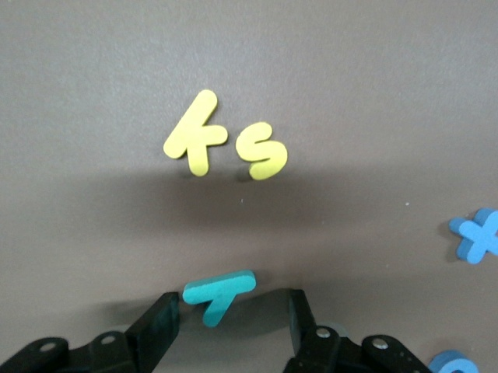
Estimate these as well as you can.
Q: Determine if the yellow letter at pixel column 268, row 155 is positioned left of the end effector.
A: No.
